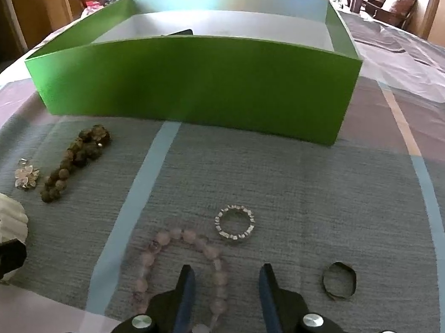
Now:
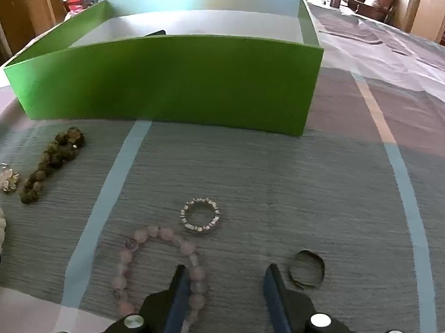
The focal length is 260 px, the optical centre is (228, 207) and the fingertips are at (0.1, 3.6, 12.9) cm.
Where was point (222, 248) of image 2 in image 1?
[257, 258]
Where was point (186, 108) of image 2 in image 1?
[217, 111]
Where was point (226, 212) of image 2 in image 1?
[261, 221]
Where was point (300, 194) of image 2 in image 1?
[332, 204]
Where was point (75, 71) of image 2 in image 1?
[99, 67]
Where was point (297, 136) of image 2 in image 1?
[329, 145]
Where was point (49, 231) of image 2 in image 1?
[72, 232]
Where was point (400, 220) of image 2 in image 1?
[425, 234]
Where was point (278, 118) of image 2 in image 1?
[310, 126]
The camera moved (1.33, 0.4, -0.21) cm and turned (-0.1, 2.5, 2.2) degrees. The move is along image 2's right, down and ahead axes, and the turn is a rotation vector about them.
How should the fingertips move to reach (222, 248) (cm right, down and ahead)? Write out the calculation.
In image 1: (257, 258)
Lens distortion: small
With the camera's turn undone = (257, 258) rotated by (0.1, -2.5, -2.2) degrees = (247, 256)
Disparity in x = 247 - 222 = 25 px
Pixels from centre = 247 - 228 = 19 px
Depth = (focal length × move right - pixels from centre × move ahead) / disparity = (260 × 1.33 - 19 × (-0.21)) / 25 = (345.8 - (-3.99)) / 25 = 349.79 / 25 = 14.0 cm
Right of the camera = (x - centre x) × depth / focal length = (222 - 228) × 14.0 / 260 = -0.3 cm
Down from the camera = (y - centre y) × depth / focal length = (248 - 207) × 14.0 / 260 = 2.2 cm
From the fingertips = (right, down, depth) - fingertips = (-0.3, 2.2, 14.0) - (0.1, 3.6, 12.9) = (-0.4, -1.4, 1.1) cm
If I closed now, would that point be between the fingertips? maybe
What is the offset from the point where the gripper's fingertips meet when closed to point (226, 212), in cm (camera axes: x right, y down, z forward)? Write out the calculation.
In image 1: (261, 221)
Lens distortion: small
With the camera's turn undone = (261, 221) rotated by (0.1, -2.5, -2.2) degrees = (250, 219)
Disparity in x = 250 - 226 = 24 px
Pixels from centre = 250 - 228 = 22 px
Depth = (focal length × move right - pixels from centre × move ahead) / disparity = (260 × 1.33 - 22 × (-0.21)) / 24 = (345.8 - (-4.62)) / 24 = 350.42 / 24 = 14.6 cm
Right of the camera = (x - centre x) × depth / focal length = (226 - 228) × 14.6 / 260 = -0.1 cm
Down from the camera = (y - centre y) × depth / focal length = (212 - 207) × 14.6 / 260 = 0.3 cm
From the fingertips = (right, down, depth) - fingertips = (-0.1, 0.3, 14.6) - (0.1, 3.6, 12.9) = (-0.2, -3.3, 1.7) cm
If I closed now, would that point be between the fingertips? no
